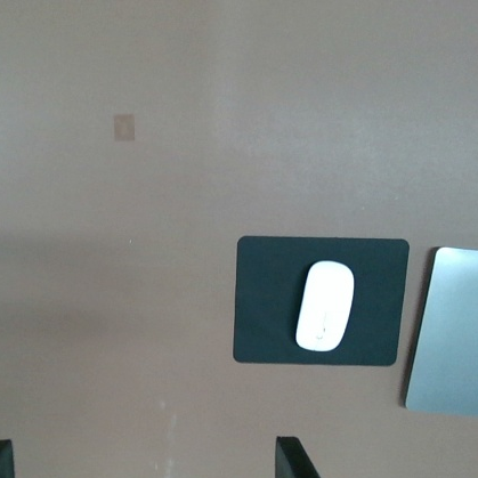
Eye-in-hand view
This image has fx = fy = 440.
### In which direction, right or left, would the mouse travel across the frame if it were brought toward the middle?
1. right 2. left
2

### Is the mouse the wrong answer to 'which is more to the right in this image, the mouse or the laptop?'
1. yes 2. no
1

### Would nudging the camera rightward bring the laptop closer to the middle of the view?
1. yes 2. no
1

